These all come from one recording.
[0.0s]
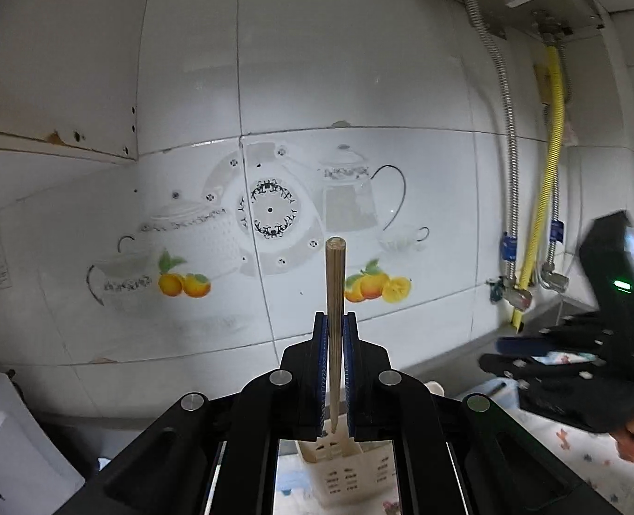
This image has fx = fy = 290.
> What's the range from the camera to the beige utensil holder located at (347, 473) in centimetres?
around 26.0 centimetres
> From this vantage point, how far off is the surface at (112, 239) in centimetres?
around 27.6 centimetres
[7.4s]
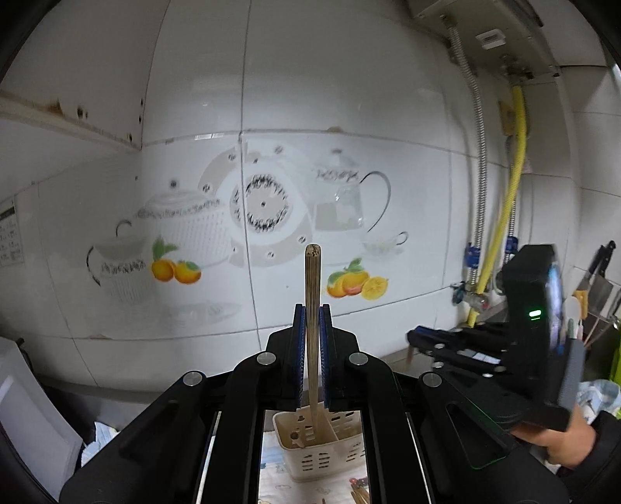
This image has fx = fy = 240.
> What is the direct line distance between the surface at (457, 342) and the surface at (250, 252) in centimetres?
around 24.2 centimetres
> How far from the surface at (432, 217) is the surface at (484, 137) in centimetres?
around 17.1 centimetres
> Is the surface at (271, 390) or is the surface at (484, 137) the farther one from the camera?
the surface at (484, 137)
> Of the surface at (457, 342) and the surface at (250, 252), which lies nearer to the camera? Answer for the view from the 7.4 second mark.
the surface at (457, 342)
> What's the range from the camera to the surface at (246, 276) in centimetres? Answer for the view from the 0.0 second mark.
around 32.8 centimetres
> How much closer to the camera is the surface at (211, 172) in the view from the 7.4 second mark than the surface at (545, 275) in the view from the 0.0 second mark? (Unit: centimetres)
18.4 centimetres
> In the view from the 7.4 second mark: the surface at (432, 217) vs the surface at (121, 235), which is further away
the surface at (432, 217)
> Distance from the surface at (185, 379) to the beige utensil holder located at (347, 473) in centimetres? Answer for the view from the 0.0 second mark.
around 24.2 centimetres
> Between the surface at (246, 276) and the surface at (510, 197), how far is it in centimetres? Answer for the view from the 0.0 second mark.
around 43.0 centimetres
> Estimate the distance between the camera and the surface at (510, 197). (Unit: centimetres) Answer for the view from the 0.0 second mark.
around 39.6 centimetres
